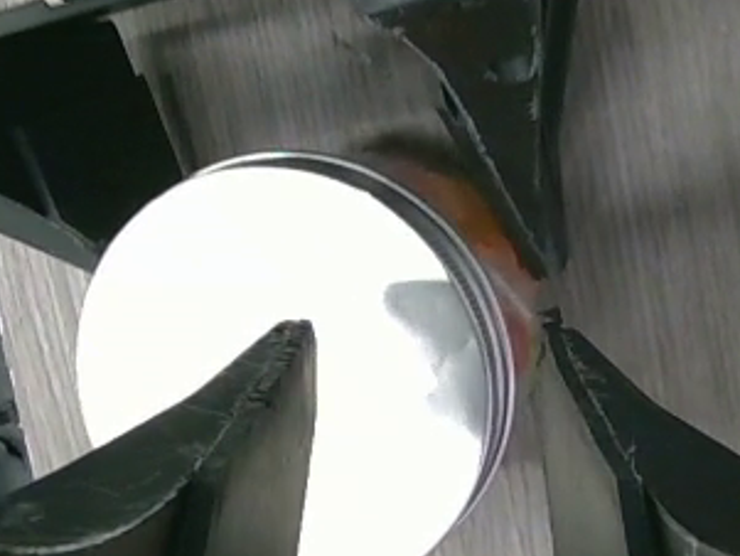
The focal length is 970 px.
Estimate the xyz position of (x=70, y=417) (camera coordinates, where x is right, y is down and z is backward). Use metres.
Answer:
(-0.083, 0.039, -0.277)

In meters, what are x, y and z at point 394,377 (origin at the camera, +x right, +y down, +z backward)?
(0.005, 0.017, -0.171)

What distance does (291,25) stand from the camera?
0.23 m

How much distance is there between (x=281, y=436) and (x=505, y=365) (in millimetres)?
60

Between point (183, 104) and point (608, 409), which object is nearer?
point (608, 409)

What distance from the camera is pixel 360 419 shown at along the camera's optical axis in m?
0.17

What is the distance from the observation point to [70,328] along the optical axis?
27.1 centimetres

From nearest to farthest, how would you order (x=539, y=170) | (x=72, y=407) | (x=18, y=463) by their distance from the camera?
(x=539, y=170)
(x=72, y=407)
(x=18, y=463)

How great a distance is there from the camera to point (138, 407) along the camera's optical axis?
0.618 ft

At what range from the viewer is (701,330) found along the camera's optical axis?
21.7 cm

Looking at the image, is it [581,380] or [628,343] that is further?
[628,343]

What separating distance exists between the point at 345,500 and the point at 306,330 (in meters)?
0.05

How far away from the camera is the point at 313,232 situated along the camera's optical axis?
0.561 feet

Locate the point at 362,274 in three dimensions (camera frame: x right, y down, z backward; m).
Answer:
(-0.001, -0.001, -0.170)

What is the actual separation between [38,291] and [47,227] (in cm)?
8.1

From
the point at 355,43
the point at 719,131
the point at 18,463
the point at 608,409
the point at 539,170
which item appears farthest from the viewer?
the point at 18,463

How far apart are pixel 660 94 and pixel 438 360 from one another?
3.44 inches

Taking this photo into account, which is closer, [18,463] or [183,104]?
[183,104]

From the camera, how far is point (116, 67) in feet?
0.74

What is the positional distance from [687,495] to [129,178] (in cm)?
16.5

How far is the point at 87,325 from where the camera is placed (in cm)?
18.9

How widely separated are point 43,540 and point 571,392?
2.47 inches

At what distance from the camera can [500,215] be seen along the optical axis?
19.1cm
